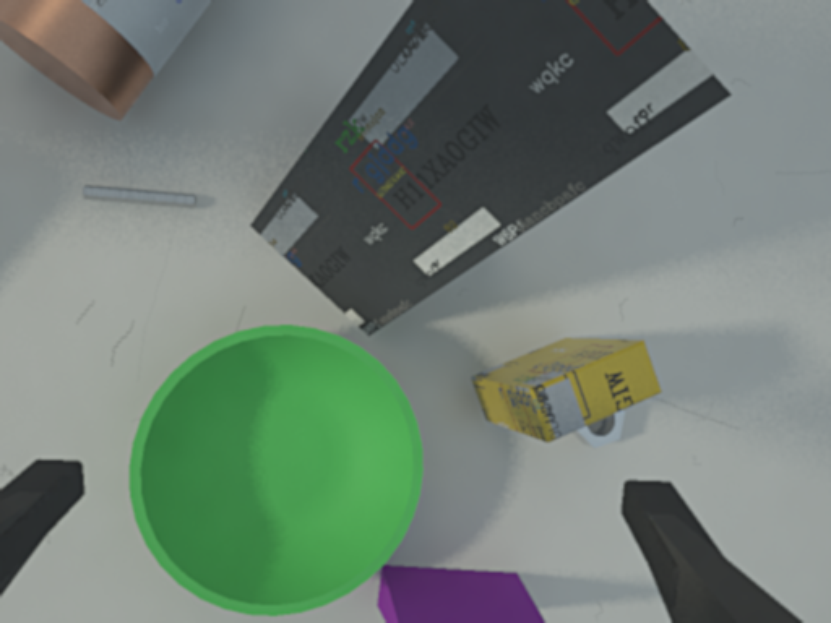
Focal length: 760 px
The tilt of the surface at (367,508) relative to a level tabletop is 50 deg.
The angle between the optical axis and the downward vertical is 14 deg.
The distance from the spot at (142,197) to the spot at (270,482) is 9 cm.
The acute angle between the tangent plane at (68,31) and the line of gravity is 76 deg.
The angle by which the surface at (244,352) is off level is 60 deg.
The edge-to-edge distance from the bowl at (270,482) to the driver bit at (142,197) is 4 cm.
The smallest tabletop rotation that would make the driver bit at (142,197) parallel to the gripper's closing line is 1 deg.
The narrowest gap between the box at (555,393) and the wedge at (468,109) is 3 cm.
